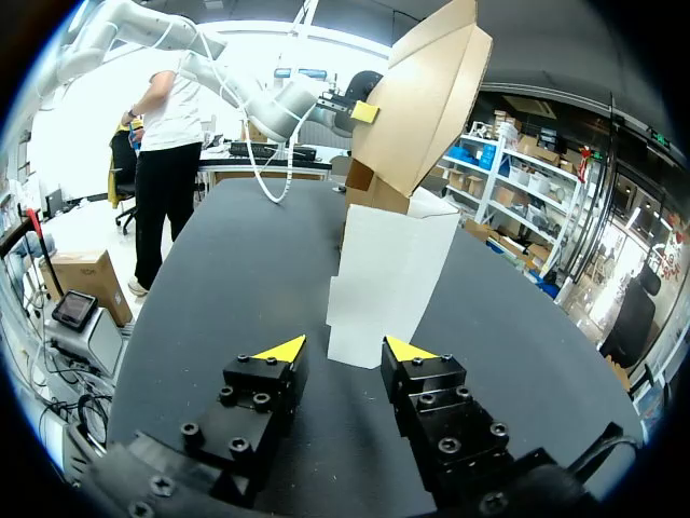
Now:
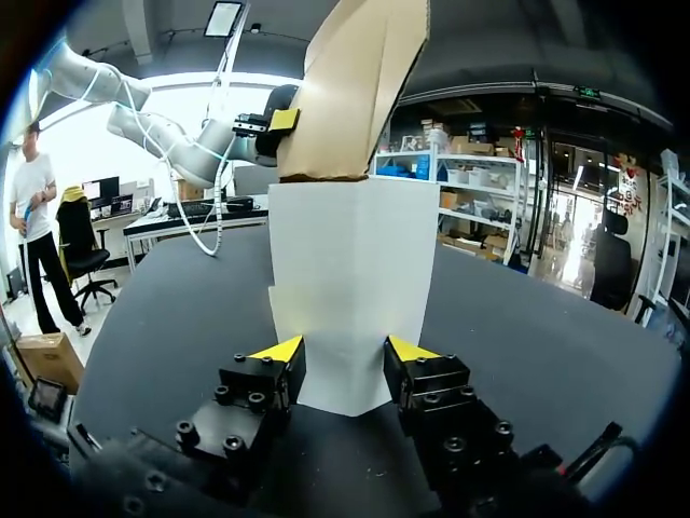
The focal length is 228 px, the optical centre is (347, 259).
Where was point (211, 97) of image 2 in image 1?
[285, 46]
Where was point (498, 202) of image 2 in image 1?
[551, 213]
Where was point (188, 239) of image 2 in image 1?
[253, 182]
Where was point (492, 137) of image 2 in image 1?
[560, 148]
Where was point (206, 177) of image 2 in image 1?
[281, 133]
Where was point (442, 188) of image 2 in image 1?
[501, 183]
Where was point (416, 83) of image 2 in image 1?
[497, 73]
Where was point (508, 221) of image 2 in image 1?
[555, 236]
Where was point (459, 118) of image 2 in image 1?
[533, 118]
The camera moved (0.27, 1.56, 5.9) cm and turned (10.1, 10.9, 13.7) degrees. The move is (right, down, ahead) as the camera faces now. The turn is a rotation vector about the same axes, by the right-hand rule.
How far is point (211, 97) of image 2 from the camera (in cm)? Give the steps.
In image 1: (285, 46)
Lens distortion: too large to triangulate
Depth ≈ 200.6 cm
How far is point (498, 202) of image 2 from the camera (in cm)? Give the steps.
In image 1: (551, 213)
Lens distortion: too large to triangulate
Depth ≈ 225.7 cm
